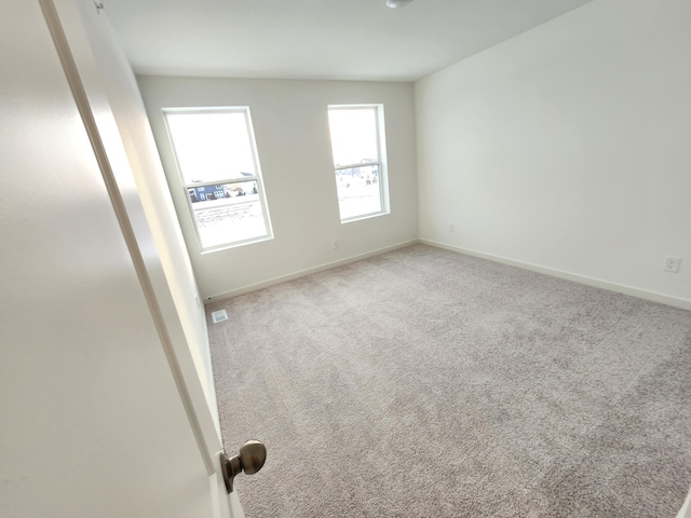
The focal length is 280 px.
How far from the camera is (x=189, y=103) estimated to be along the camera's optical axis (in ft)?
8.91

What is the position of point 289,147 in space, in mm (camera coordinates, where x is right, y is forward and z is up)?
(-645, 3262, 1296)

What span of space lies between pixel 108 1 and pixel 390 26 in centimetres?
176

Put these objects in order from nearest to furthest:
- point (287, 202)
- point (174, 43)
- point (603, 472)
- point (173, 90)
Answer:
point (603, 472) < point (174, 43) < point (173, 90) < point (287, 202)

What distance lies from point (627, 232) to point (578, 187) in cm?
55

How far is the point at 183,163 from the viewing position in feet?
9.58

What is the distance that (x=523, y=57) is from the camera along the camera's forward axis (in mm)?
2688

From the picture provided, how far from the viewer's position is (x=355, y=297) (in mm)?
2998

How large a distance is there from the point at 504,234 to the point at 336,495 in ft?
10.3

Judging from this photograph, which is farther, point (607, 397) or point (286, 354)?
point (286, 354)

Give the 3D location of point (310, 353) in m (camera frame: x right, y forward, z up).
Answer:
(-0.27, 2.19, -0.74)

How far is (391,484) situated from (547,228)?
283 centimetres

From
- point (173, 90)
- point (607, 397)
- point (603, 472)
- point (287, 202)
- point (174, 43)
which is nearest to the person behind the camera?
point (603, 472)

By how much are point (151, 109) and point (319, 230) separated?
207cm

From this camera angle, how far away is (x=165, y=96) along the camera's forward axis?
8.59 feet

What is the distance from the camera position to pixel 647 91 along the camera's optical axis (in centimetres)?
207

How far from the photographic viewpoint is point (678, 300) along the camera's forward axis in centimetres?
220

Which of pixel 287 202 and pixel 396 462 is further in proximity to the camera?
pixel 287 202

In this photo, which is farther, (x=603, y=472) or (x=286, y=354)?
(x=286, y=354)

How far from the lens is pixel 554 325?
216 centimetres

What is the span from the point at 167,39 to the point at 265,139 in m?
1.22

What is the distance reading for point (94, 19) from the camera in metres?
1.16

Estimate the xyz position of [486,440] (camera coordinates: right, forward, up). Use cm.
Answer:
(69, 139, -90)
